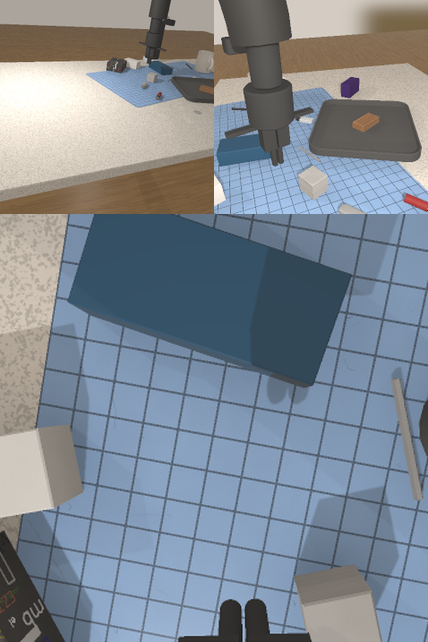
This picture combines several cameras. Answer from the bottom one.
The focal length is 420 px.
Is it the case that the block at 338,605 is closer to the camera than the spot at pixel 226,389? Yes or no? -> Yes.
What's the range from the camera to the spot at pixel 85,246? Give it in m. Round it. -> About 0.19 meters.
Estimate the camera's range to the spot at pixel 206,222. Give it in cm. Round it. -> It's 22 centimeters away.
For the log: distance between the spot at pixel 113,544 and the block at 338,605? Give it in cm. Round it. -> They're about 12 centimeters apart.
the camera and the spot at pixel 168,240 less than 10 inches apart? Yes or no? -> Yes.
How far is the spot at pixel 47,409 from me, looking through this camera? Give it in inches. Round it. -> Estimated at 9 inches.
